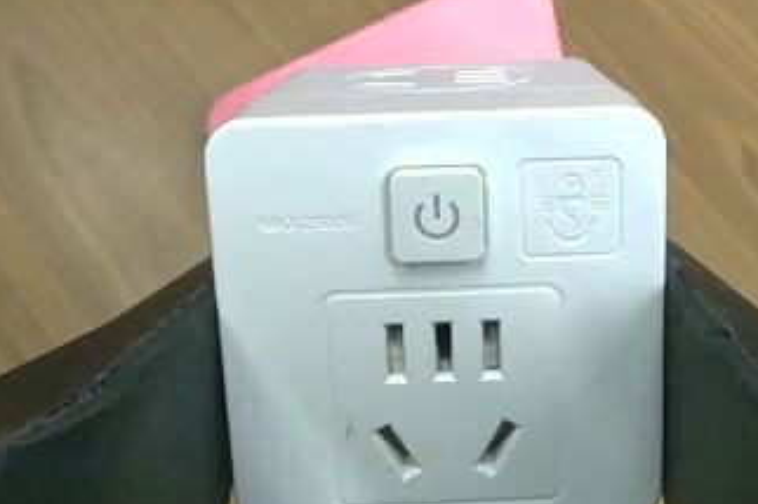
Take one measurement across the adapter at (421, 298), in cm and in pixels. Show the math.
Actual size ≈ 5.7 cm
Endpoints: (220, 306), (662, 289)
Size in pixels = √((662 − 220)² + (306 − 289)²) = 442 px
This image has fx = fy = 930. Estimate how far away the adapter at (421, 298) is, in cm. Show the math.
Distance from the camera = focal length × actual size ÷ size in pixels = 930 × 5.7 ÷ 442 = 12.0 cm
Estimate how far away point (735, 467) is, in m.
0.09
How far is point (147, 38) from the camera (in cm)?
36.1
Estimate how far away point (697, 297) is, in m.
0.11
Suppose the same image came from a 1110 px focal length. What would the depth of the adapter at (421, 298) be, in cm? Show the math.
Distance from the camera = focal length × actual size ÷ size in pixels = 1110 × 5.7 ÷ 442 = 14.3 cm
